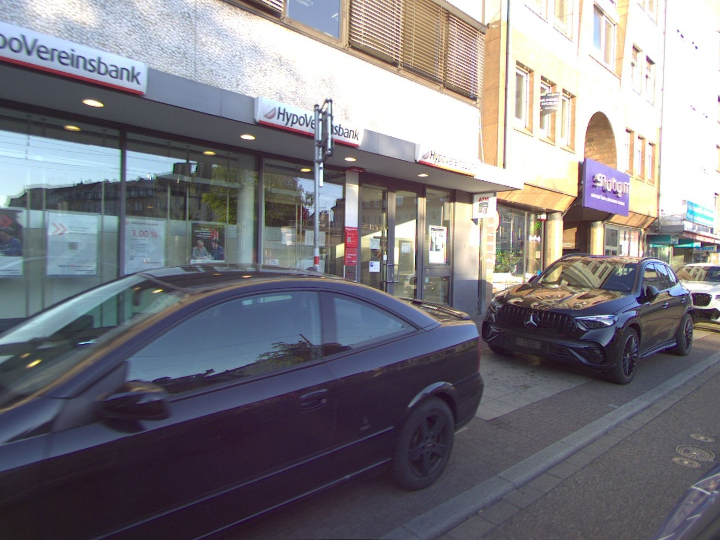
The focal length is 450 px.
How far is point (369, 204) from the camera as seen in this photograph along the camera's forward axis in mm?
13919

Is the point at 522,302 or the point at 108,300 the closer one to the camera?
the point at 108,300

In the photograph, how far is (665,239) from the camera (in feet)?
67.8

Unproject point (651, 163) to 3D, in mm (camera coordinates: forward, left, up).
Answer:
(19911, -12734, 4507)

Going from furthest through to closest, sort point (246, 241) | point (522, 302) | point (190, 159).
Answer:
1. point (190, 159)
2. point (246, 241)
3. point (522, 302)

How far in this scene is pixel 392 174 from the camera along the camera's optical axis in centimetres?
959

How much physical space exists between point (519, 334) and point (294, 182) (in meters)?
6.47

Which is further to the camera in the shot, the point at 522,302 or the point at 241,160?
the point at 241,160

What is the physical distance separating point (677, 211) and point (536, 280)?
17.5m

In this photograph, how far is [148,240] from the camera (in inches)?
269

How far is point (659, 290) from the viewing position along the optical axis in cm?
648

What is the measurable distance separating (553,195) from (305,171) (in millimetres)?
8303

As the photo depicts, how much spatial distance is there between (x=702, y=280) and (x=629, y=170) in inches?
297

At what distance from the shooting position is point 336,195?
8850mm

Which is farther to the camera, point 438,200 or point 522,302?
point 438,200

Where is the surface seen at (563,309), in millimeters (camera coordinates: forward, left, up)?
(5813, -2597, -488)

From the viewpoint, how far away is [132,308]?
2226 mm

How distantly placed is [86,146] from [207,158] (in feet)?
6.51

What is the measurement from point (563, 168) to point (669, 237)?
34.1 feet

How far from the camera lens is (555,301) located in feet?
19.1

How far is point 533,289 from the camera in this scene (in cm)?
646

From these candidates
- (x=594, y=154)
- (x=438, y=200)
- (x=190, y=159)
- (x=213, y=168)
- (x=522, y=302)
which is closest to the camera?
(x=522, y=302)

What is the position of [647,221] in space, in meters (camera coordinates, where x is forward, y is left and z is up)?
(20.08, -12.64, 2.07)
